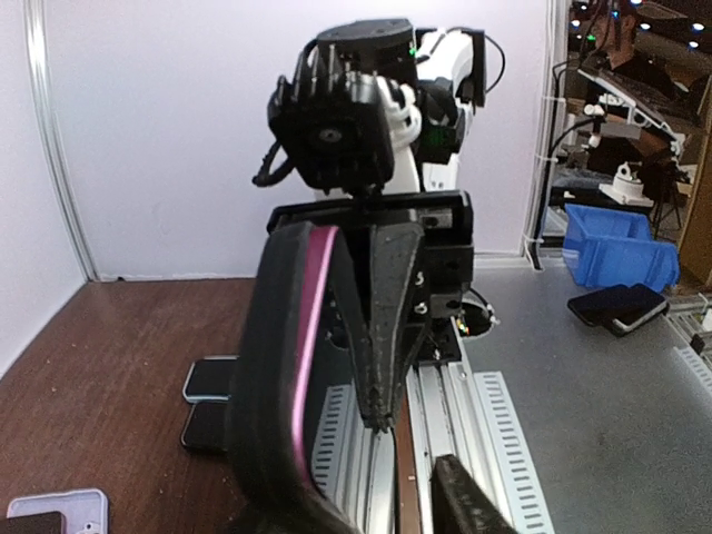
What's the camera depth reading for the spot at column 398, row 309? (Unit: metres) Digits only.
0.145

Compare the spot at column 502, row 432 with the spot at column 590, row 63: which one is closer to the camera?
spot at column 502, row 432

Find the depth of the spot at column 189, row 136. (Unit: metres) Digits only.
0.623

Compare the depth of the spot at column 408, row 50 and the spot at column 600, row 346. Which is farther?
spot at column 600, row 346

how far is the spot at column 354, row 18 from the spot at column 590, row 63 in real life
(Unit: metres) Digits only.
0.406

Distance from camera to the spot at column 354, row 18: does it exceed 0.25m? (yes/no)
Yes.

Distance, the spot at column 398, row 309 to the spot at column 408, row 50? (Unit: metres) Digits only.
0.141

